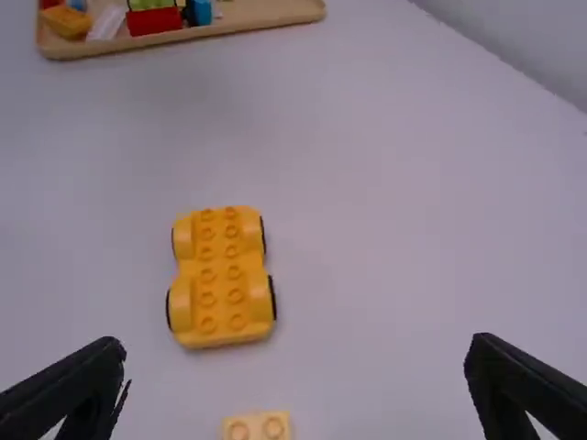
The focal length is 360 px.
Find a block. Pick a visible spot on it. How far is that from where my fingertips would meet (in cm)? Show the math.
Where the fingertips would meet: at (297, 356), depth ≈ 9.5 cm
Block: at (258, 426), depth ≈ 17.0 cm
Ahead = object depth − fingertip depth = 17.0 − 9.5 = 7.5 cm
Right of the fingertips ≈ -1.8 cm
Down from the fingertips ≈ 6.1 cm
Total distance = √(ahead² + right² + down²) = √(7.5² + (-1.8)² + 6.1²) = 9.8 cm
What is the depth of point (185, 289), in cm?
20.0
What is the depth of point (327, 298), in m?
0.233
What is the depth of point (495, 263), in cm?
25.3
